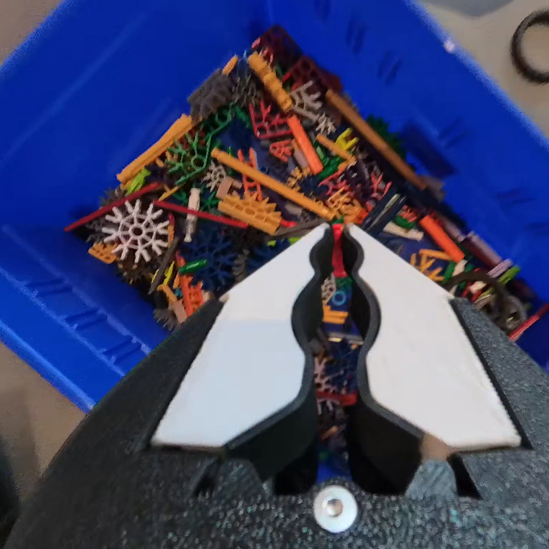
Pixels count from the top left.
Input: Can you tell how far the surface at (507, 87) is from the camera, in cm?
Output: 23.2cm.
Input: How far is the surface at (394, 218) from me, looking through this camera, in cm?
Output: 23.8cm.
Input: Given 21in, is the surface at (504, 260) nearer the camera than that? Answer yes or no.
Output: Yes.
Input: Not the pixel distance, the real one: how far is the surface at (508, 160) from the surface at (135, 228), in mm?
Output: 217mm.
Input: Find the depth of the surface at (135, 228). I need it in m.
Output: 0.254m.
